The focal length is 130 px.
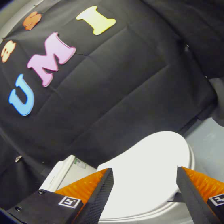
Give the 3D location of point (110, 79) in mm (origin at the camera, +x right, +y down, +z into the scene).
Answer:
(-14, -214, 748)

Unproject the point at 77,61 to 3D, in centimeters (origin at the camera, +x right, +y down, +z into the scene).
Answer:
(-23.4, -35.1, 75.3)

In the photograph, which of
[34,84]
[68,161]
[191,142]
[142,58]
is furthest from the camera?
[34,84]

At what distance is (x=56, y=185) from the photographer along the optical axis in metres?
0.410

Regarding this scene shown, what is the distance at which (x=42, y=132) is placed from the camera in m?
0.984

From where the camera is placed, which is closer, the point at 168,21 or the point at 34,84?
the point at 168,21

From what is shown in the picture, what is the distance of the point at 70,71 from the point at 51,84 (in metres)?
0.178

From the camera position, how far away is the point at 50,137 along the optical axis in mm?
986

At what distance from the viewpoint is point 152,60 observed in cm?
67.5

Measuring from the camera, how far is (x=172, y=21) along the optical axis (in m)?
0.536

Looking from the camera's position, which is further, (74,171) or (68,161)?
(68,161)

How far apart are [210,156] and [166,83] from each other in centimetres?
56.5

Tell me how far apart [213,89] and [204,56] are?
30.0cm

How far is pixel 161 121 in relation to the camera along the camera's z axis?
784 millimetres

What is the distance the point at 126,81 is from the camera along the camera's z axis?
0.736m

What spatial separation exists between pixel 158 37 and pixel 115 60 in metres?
0.295

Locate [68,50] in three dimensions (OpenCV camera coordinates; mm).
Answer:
(-307, -449, 740)

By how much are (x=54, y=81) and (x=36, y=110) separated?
0.311 meters

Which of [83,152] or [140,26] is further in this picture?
[83,152]

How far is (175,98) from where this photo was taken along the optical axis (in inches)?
28.57

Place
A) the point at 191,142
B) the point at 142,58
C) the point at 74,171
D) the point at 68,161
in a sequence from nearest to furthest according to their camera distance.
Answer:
the point at 74,171 → the point at 68,161 → the point at 142,58 → the point at 191,142

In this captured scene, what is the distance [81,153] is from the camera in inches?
38.61

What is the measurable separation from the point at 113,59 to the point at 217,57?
1.913 ft
